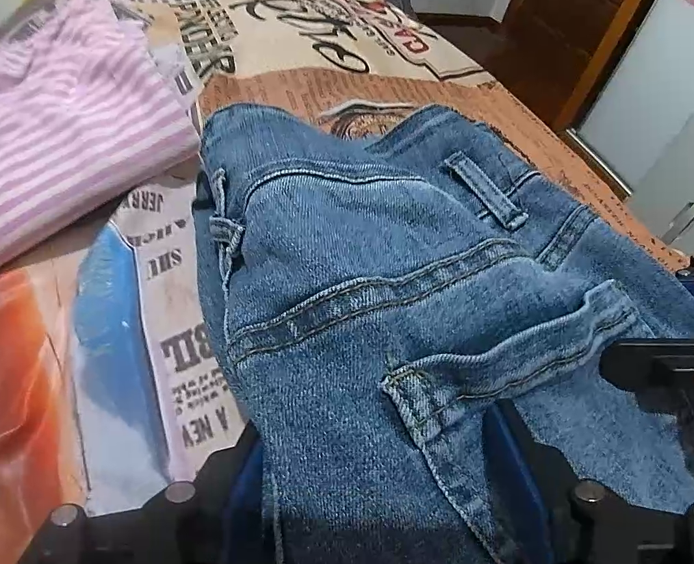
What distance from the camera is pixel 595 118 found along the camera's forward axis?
1224mm

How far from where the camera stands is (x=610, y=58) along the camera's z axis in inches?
40.68

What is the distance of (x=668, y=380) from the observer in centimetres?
11.2

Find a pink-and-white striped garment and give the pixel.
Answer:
[28, 163]

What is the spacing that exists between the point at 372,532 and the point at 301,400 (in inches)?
1.45

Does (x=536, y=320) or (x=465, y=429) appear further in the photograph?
(x=536, y=320)

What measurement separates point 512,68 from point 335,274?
6.948ft

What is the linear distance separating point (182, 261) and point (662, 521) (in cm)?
23.7

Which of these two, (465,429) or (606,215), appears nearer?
(465,429)

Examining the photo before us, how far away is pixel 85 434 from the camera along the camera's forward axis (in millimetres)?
170

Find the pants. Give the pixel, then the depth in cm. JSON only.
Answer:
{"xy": [397, 341], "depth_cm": 11.1}

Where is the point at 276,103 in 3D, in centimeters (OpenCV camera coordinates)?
(-6.4, -15.8, 34.5)

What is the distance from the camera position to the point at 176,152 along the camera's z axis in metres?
0.268

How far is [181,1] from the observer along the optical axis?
501mm

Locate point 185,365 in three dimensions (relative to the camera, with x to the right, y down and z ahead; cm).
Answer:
(-7.7, 3.8, 18.5)

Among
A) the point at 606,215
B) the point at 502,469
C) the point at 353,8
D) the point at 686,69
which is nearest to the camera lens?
the point at 502,469

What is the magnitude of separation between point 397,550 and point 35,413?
0.222 meters

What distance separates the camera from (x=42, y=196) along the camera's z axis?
22.5 centimetres

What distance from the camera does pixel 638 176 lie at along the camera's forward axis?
1.156 metres
